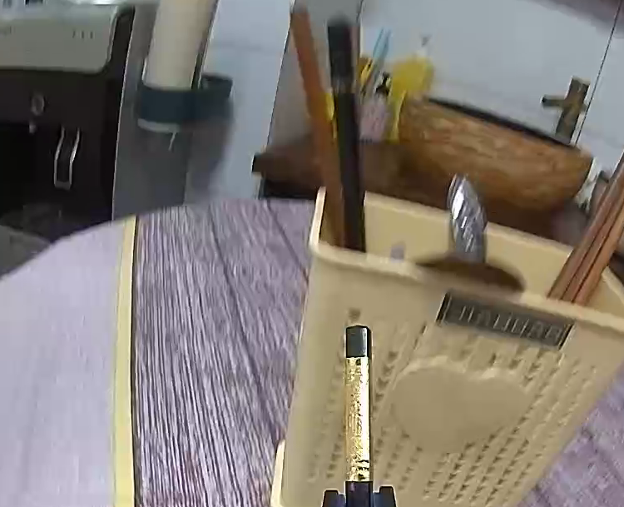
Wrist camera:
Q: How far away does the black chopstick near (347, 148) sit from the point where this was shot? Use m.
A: 0.168
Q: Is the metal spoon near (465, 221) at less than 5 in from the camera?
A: no
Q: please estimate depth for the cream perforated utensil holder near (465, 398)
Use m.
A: 0.187
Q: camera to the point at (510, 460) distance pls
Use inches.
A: 8.2
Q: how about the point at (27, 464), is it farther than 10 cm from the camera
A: yes
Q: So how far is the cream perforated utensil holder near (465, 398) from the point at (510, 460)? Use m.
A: 0.054
